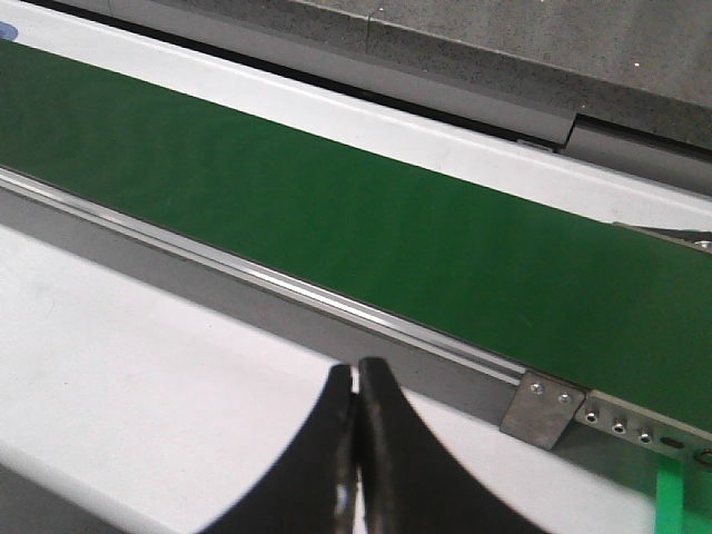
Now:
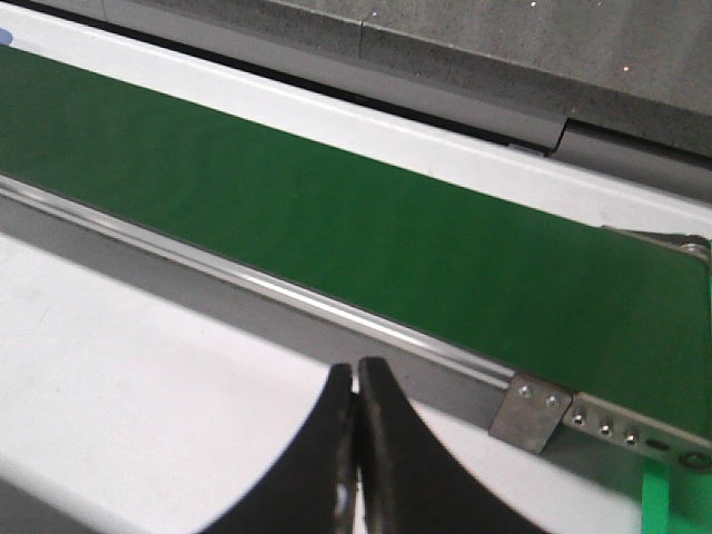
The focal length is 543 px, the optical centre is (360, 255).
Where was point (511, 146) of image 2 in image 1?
[519, 142]
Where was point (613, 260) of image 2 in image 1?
[625, 256]
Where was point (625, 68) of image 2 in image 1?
[636, 64]
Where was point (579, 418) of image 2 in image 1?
[591, 416]
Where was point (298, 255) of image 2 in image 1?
[306, 249]
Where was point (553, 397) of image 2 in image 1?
[565, 395]
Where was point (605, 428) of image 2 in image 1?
[619, 426]
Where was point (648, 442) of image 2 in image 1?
[662, 439]
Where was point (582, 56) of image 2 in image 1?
[592, 51]
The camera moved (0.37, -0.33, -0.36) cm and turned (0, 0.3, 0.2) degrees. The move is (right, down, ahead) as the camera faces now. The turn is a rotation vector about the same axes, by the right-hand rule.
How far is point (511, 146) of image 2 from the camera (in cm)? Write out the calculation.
In image 1: (519, 142)
Lens distortion: small
Corrected for the turn = (519, 142) rotated by (0, -0.3, -0.2) degrees = (516, 142)
Shift in x = 516 - 511 = 5 px, too small to triangulate
Estimated depth: about 52.7 cm
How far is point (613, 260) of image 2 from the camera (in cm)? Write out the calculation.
In image 1: (625, 256)
Lens distortion: small
Corrected for the turn = (625, 256) rotated by (0, -0.3, -0.2) degrees = (621, 255)
Shift in x = 621 - 613 = 8 px, too small to triangulate
Estimated depth: about 35.6 cm
